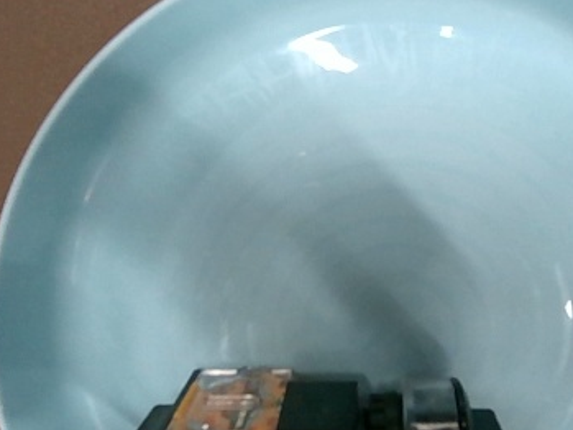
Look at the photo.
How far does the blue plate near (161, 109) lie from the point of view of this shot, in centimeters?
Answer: 14.8 centimeters
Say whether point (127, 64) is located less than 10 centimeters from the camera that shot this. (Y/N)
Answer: N
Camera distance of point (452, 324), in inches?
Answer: 6.1 inches
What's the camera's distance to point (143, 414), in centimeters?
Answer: 16.4 centimeters
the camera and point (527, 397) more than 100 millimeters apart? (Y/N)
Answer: Y
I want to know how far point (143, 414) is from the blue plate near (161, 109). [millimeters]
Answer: 76 millimeters
